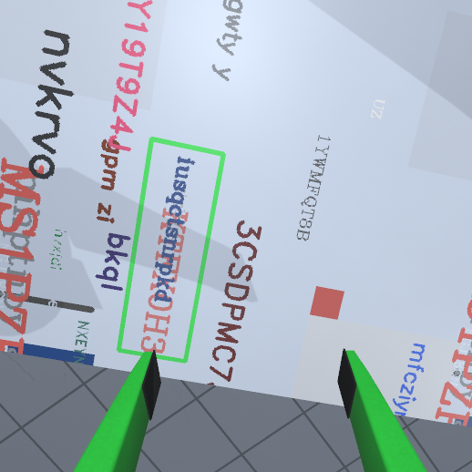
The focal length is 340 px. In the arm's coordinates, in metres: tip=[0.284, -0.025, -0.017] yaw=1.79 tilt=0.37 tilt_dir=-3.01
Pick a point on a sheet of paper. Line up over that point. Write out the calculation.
Sheet of paper: pixel (260, 191)
Going straight down, the gripper lands at: (247, 334)
Error right in the image ≈ 0.005 m
Error up in the image ≈ 0.058 m
Image right, in the arm's axes = (cos(yaw), sin(yaw)) = (cos(1.79), sin(1.79)) = (-0.217, 0.976)
Image up, in the arm's axes = (-sin(yaw), cos(yaw)) = (-0.976, -0.217)
Move = error right × image right + error up × image up = 0.005 × (-0.217, 0.976) + 0.058 × (-0.976, -0.217) = (-0.058, -0.008) m
New position = tip + move = (0.284, -0.025) + (-0.058, -0.008) = (0.226, -0.033) m
Distance to move = √((-0.058)² + (-0.008)²) = 0.059 m
Lined up to begin with (within 0.02 m)? 0.059 ≥ 0.02, so no
